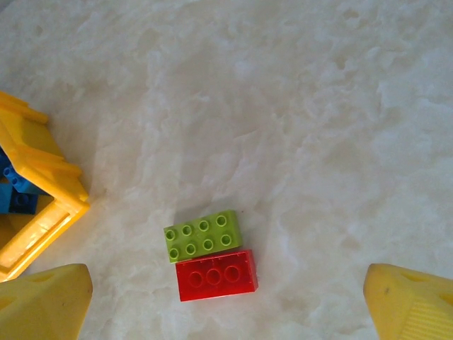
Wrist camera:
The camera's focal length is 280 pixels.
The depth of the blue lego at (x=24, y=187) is 280mm.
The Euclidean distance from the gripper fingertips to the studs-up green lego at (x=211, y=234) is 144mm.
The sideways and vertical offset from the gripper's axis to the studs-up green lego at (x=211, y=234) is 13mm left and 76mm down.
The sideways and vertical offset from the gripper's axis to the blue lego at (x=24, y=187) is 206mm left and 63mm down.
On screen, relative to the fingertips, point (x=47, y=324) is lower.
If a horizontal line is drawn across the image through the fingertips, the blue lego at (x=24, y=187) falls above it.
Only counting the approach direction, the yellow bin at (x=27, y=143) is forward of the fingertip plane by 184mm.
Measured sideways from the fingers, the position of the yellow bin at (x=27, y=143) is 193mm left.
